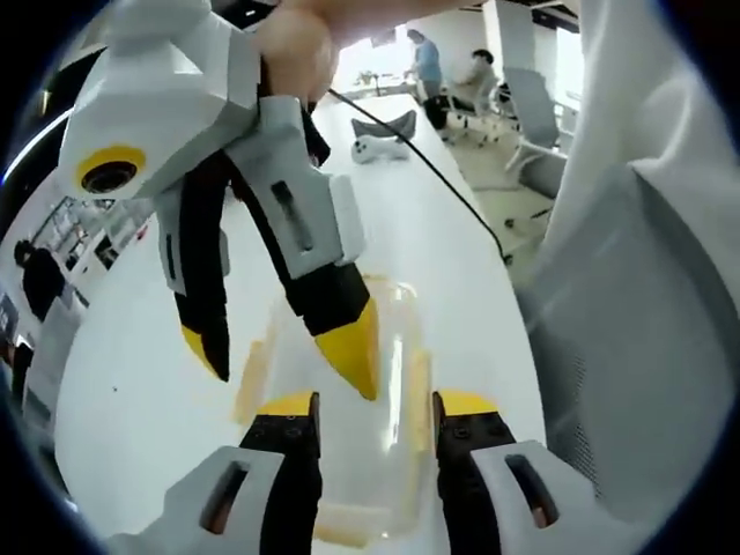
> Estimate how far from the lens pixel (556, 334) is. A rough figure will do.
Looks like 19 cm.
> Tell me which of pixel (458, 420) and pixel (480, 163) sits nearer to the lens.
Pixel (458, 420) is nearer.
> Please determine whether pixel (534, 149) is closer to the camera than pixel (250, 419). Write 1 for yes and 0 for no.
0
